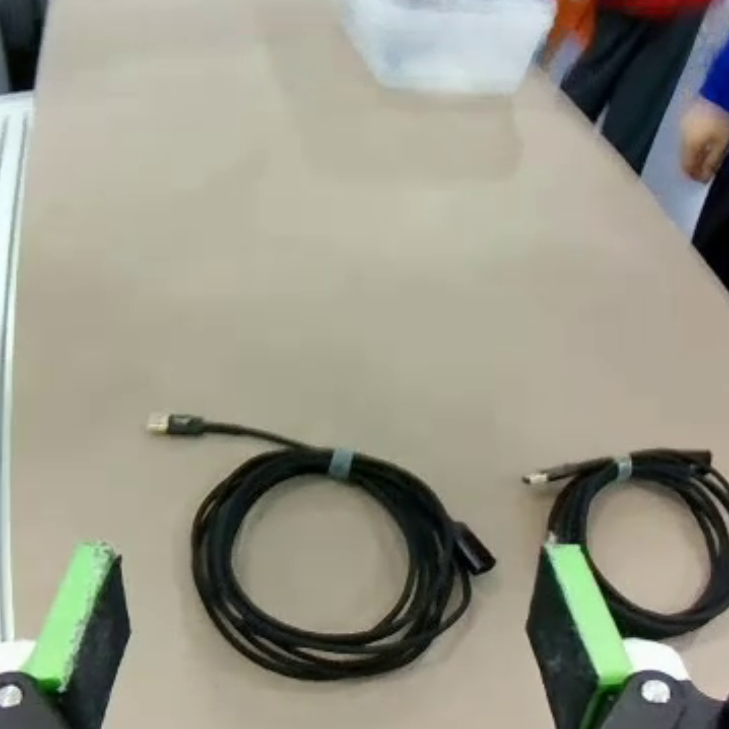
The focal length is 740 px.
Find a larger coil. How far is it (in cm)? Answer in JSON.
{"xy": [329, 559], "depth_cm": 40.9}
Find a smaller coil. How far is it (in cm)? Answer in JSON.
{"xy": [658, 516], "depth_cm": 43.9}
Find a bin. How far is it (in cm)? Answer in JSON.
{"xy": [433, 15], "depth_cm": 66.8}
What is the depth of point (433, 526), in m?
0.415
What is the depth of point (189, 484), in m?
0.436
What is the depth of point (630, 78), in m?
1.720
